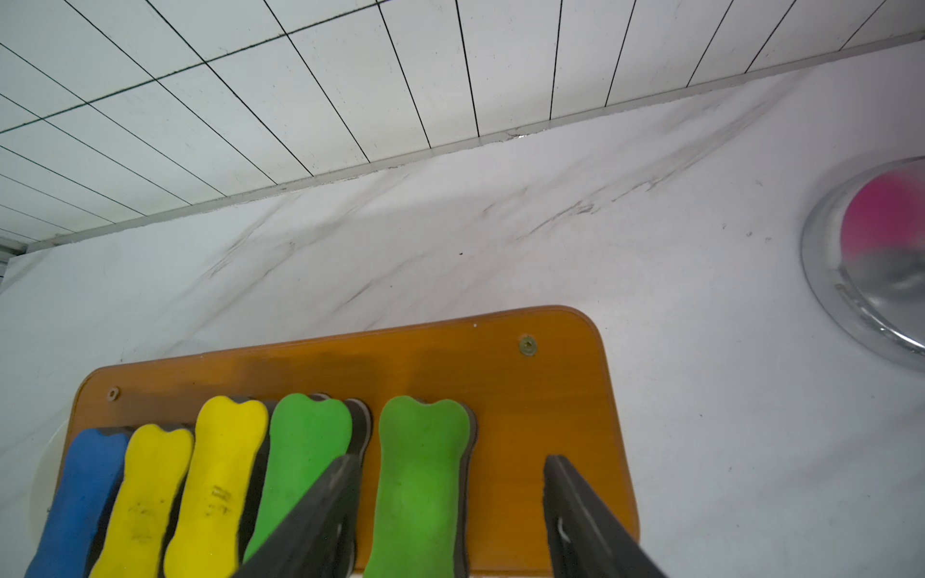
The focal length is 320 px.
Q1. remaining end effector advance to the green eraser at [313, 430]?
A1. 3.5 cm.

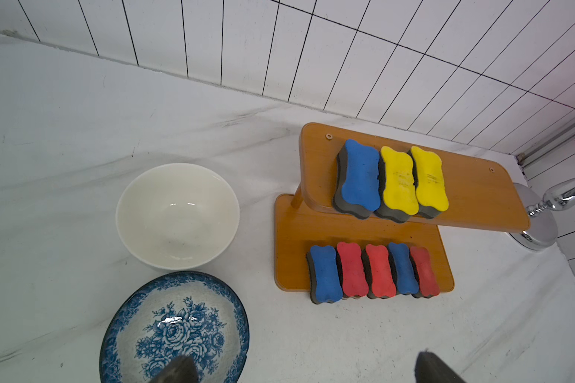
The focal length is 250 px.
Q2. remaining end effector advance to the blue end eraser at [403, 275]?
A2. 21.9 cm.

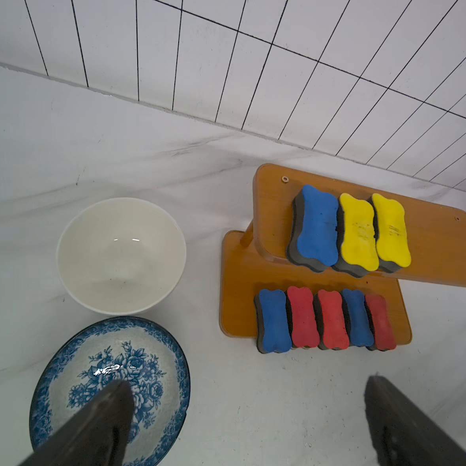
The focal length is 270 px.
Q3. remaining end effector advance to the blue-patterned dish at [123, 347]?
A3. 12.7 cm.

